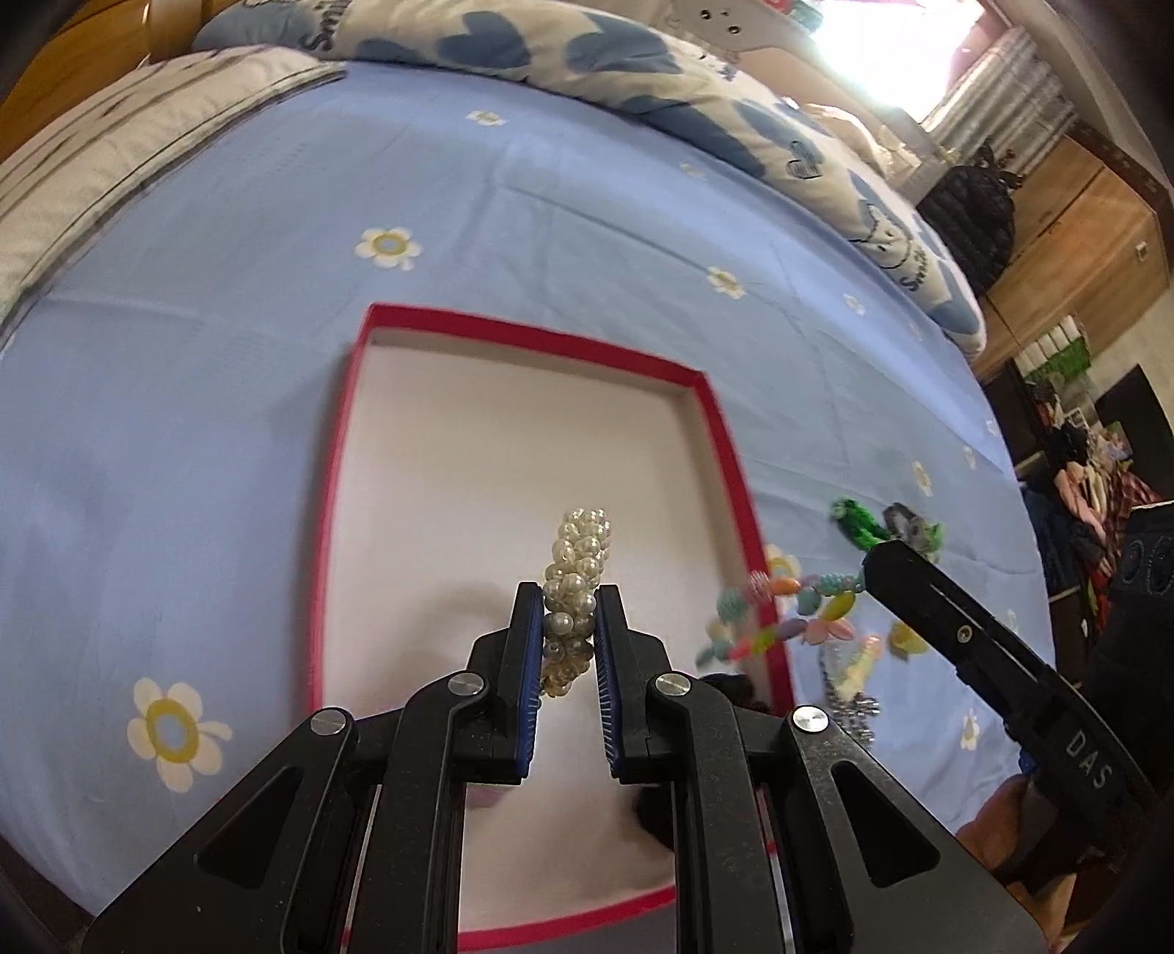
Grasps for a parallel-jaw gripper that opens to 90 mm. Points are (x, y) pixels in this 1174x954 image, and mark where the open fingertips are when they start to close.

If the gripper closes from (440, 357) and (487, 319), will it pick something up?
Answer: No

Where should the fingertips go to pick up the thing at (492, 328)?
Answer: [[582, 332], [597, 392]]

